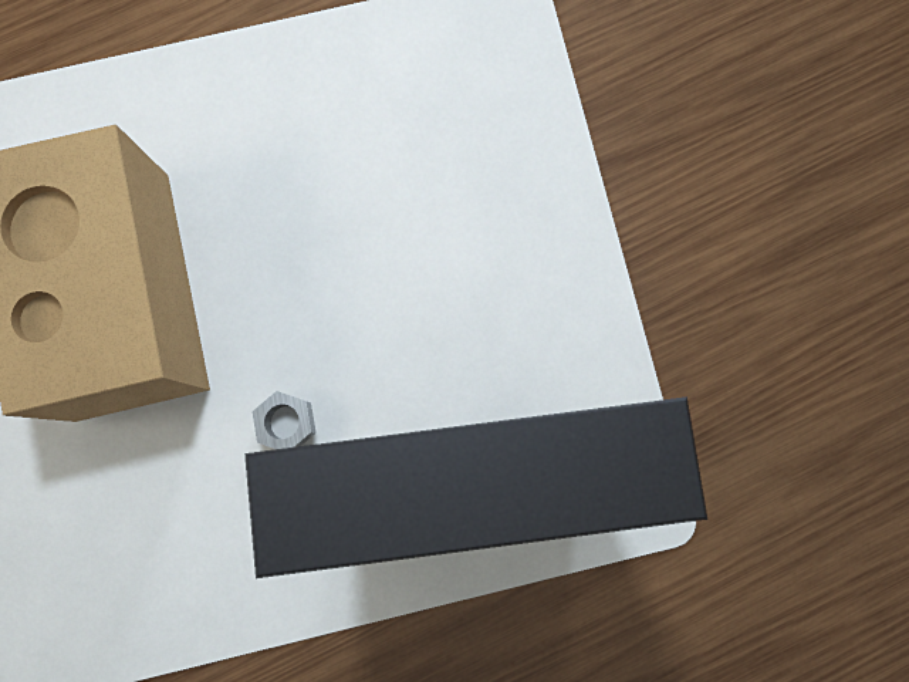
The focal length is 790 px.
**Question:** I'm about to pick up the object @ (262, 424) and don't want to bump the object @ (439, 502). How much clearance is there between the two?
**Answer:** 20 millimeters

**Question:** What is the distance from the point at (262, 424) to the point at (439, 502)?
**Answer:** 205 millimeters

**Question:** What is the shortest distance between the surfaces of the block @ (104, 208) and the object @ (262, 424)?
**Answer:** 27 millimeters

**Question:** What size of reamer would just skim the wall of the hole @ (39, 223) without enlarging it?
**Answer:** 33 millimeters

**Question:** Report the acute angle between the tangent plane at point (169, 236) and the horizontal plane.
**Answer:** 90 degrees

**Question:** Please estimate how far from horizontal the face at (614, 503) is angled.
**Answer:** 0 degrees

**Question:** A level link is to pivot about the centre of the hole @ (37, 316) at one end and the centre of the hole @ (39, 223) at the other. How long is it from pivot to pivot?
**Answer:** 40 millimeters

